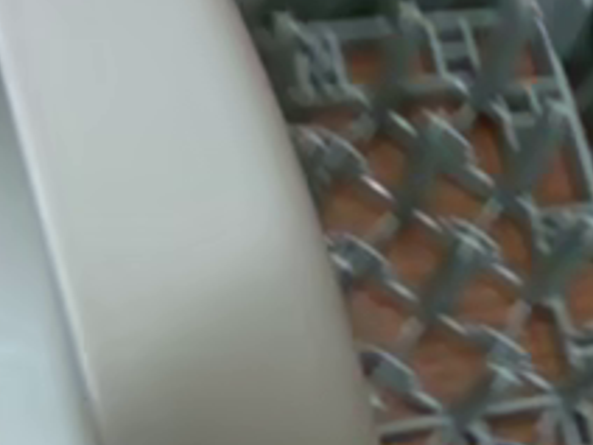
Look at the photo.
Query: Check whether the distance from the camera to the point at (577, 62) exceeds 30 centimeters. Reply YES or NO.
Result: YES.
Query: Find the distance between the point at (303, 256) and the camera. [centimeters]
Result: 6 centimeters.
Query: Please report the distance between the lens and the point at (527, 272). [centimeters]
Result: 42 centimeters.
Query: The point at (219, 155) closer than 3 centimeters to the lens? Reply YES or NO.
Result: NO.
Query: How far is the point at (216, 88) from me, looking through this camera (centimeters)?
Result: 7 centimeters.
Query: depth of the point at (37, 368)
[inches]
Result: 7 inches.
